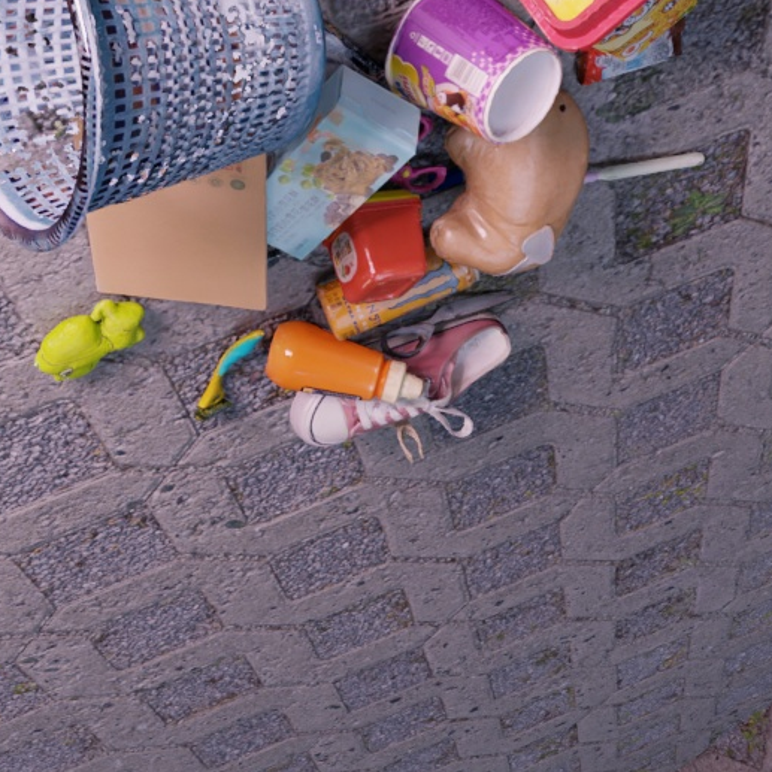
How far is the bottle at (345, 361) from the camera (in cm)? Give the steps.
Edge pixels: (268, 352), (424, 383)
True size across the view ≈ 15.1 cm
Size in the image = sqrt((424 - 268)^2 + (383 - 352)^2) = 159 px
Focal length ≈ 1370 px
Distance from the camera = focal length * true size / size in the image = 1370 * 15.1 / 159 = 130.1 cm
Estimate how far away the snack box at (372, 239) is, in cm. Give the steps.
Edge pixels: (383, 189), (382, 301)
True size across the view ≈ 9.8 cm
Size in the image = sqrt((383 - 382)^2 + (301 - 189)^2) = 112 px
Distance from the camera = focal length * true size / size in the image = 1370 * 9.8 / 112 = 119.9 cm
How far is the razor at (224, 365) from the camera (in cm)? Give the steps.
Edge pixels: (252, 330), (200, 419)
True size across the view ≈ 9.9 cm
Size in the image = sqrt((252 - 200)^2 + (419 - 330)^2) = 103 px
Distance from the camera = focal length * true size / size in the image = 1370 * 9.9 / 103 = 131.7 cm
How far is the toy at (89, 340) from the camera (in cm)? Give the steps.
Edge pixels: (38, 368), (142, 305)
True size across the view ≈ 10.7 cm
Size in the image = sqrt((142 - 38)^2 + (368 - 305)^2) = 122 px
Distance from the camera = focal length * true size / size in the image = 1370 * 10.7 / 122 = 120.2 cm
